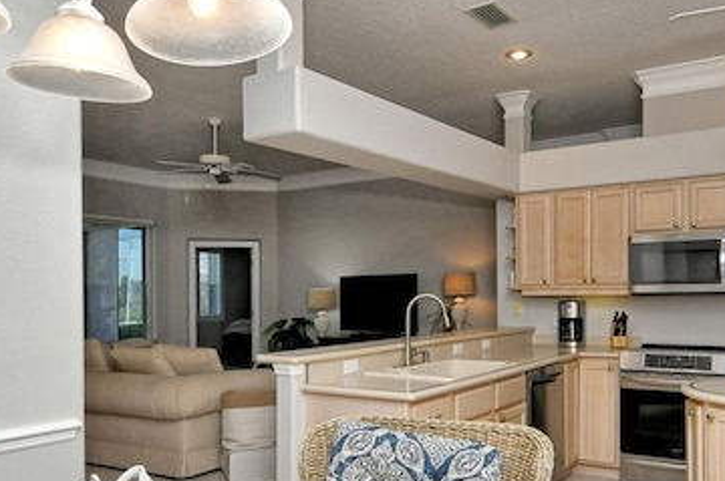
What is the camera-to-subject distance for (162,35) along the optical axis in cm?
166

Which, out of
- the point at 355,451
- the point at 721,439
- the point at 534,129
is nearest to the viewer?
the point at 355,451

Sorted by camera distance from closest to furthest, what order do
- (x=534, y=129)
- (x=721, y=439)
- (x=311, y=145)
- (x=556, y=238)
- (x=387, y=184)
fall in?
(x=721, y=439) → (x=311, y=145) → (x=556, y=238) → (x=534, y=129) → (x=387, y=184)

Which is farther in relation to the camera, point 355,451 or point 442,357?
point 442,357

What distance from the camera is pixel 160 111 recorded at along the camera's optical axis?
19.4 feet

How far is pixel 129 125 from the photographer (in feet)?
20.9

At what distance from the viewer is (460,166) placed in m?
4.43

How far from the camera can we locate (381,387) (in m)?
3.13

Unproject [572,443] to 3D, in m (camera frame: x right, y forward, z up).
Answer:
(1.55, 4.46, -1.50)

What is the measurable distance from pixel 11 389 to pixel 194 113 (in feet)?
13.2

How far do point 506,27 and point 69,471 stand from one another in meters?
3.19

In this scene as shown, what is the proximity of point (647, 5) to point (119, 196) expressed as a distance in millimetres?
6478

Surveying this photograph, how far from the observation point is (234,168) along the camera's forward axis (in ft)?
21.9

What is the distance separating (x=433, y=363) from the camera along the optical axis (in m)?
4.03

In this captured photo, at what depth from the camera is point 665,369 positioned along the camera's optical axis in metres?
4.19

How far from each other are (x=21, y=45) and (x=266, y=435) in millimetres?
3081

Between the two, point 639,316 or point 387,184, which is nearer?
point 639,316

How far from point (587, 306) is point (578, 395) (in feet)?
3.17

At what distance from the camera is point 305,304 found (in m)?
8.64

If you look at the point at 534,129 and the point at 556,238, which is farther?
the point at 534,129

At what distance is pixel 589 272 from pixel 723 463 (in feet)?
8.30

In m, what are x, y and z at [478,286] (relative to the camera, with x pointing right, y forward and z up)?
(1.31, 7.06, -0.53)

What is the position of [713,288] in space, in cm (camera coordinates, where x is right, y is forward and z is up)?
(249, 430, -34)
